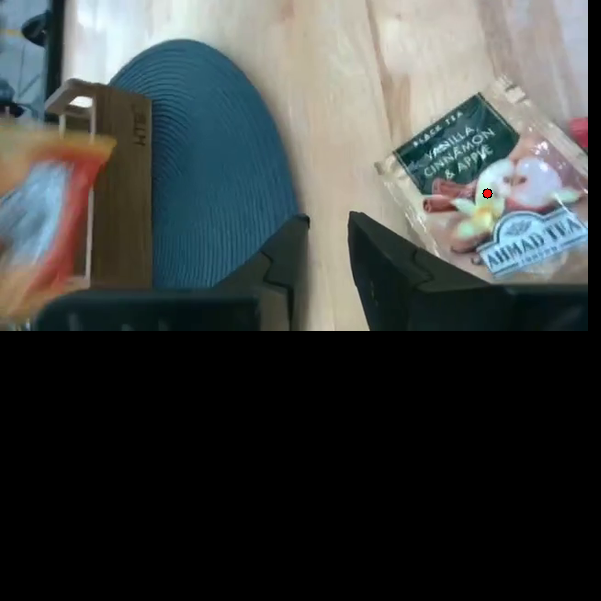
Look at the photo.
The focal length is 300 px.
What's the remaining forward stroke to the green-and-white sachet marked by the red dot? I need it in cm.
1.3 centimeters
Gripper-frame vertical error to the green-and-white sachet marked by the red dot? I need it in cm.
up 0.5 centimeters
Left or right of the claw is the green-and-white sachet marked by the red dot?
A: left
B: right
B
